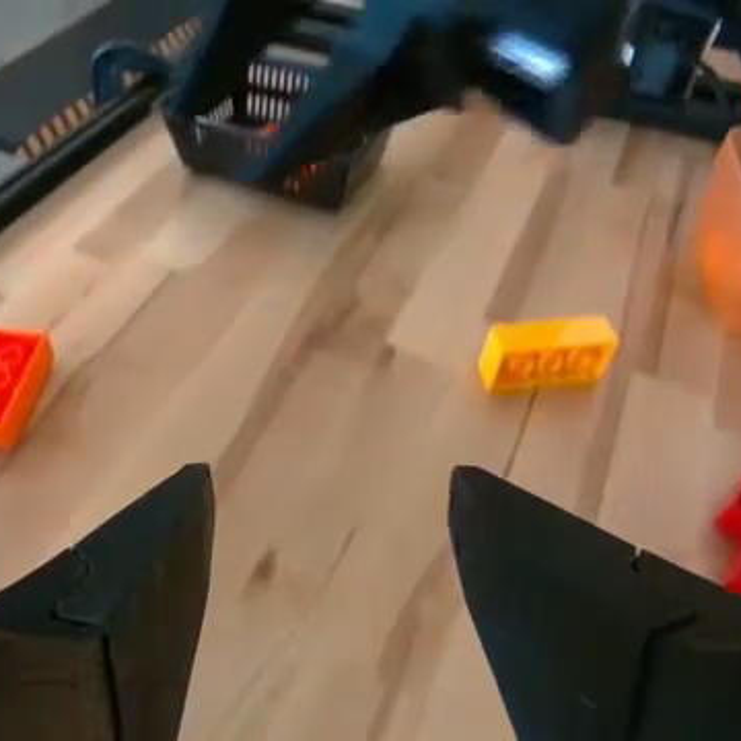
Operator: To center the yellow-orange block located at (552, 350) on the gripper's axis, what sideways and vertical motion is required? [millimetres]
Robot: right by 134 millimeters, then down by 50 millimeters
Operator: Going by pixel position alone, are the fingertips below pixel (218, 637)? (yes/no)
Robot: no
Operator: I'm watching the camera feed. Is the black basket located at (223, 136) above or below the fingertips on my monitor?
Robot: above
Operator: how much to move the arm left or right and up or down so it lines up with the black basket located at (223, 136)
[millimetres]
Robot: left by 46 millimeters, then up by 54 millimeters
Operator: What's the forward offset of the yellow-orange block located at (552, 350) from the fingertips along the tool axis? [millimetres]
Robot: 234 millimeters
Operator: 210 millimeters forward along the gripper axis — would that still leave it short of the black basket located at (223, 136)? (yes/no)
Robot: yes
